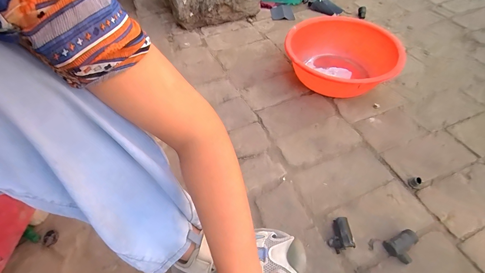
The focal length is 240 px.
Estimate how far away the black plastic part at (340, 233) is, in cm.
51.7
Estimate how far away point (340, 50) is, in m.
0.759
